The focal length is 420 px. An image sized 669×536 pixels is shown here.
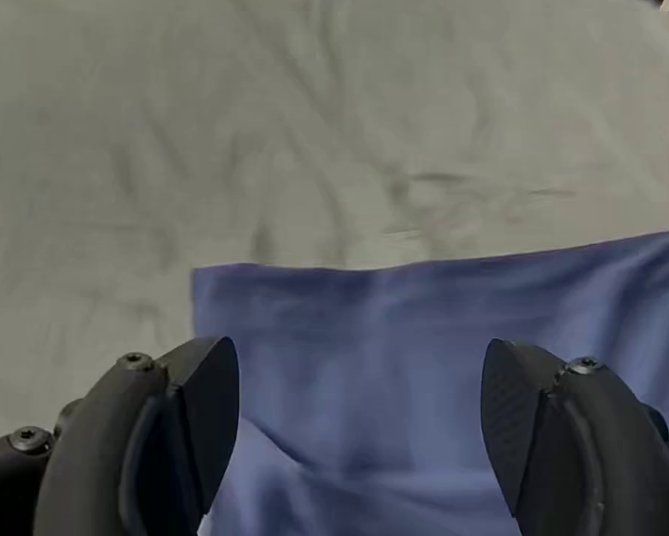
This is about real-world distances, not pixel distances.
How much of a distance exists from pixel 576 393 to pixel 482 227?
21.4 cm

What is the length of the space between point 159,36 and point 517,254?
33.7cm

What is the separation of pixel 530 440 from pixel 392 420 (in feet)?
0.398

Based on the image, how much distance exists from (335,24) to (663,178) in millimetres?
390

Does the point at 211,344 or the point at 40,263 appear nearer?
the point at 211,344

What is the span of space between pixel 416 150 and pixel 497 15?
0.345 metres

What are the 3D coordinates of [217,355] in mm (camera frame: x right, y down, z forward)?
(-30, 24, 110)

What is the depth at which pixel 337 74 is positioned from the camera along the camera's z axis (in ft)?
1.075

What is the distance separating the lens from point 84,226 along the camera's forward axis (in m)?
0.218

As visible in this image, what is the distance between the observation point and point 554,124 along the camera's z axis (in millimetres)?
359

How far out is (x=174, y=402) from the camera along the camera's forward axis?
84 mm

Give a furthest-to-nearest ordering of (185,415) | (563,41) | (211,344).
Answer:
(563,41) → (211,344) → (185,415)

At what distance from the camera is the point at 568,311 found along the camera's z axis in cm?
24.5

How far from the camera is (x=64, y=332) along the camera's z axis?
189 millimetres

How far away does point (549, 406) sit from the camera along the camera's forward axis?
0.076 metres

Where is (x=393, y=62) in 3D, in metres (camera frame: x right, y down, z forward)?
(0.054, -0.187, 0.355)

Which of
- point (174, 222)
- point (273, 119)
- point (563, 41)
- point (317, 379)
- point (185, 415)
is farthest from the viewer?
point (563, 41)

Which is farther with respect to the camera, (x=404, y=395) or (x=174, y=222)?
(x=174, y=222)

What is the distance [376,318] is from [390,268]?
0.035 m

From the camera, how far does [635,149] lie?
14.73 inches

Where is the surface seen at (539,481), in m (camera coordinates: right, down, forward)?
(0.040, 0.047, 0.076)

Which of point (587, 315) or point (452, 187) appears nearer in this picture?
point (587, 315)

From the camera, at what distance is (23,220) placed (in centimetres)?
20.9
